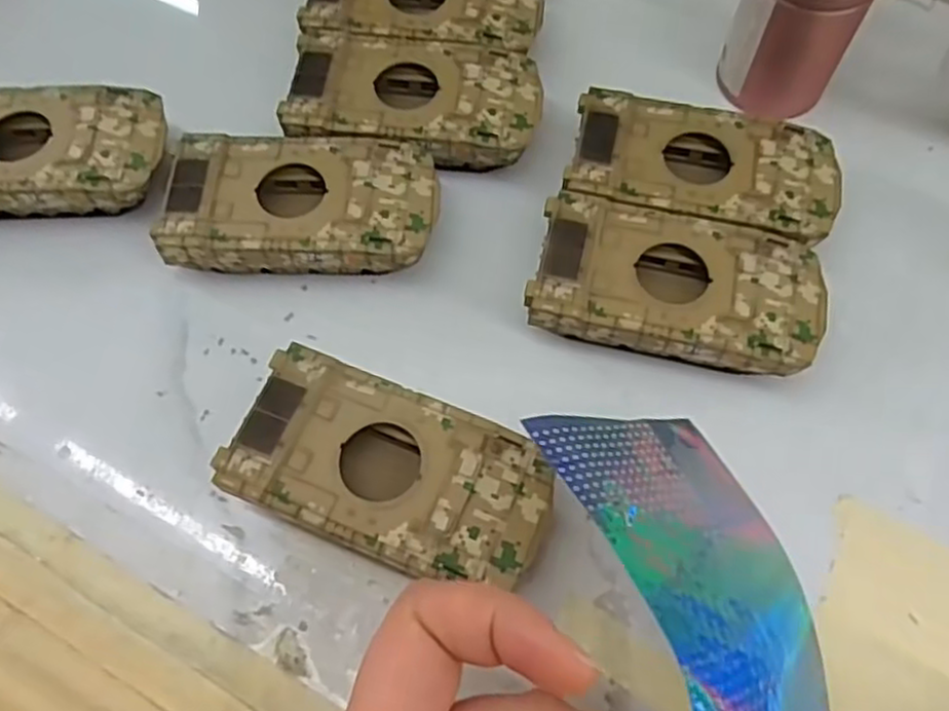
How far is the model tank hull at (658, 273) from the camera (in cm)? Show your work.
Endpoints: (539, 258), (826, 316)
Actual size ≈ 10.2 cm
Apparent size = √((826 − 539)² + (316 − 258)²) = 293 px
Focal length ≈ 750 px
Depth = focal length × actual size / apparent size = 750 × 10.2 / 293 = 26.1 cm
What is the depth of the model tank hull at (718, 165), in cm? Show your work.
Endpoints: (578, 134), (842, 193)
Actual size ≈ 10.3 cm
Apparent size = √((842 − 578)² + (193 − 134)²) = 271 px
Depth = focal length × actual size / apparent size = 750 × 10.3 / 271 = 28.5 cm
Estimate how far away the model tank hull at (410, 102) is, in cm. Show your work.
Endpoints: (293, 78), (539, 120)
Actual size ≈ 10.0 cm
Apparent size = √((539 − 293)² + (120 − 78)²) = 250 px
Depth = focal length × actual size / apparent size = 750 × 10.0 / 250 = 30.0 cm
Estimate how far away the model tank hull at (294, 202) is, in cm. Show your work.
Endpoints: (164, 202), (439, 210)
Actual size ≈ 10.2 cm
Apparent size = √((439 − 164)² + (210 − 202)²) = 275 px
Depth = focal length × actual size / apparent size = 750 × 10.2 / 275 = 27.8 cm
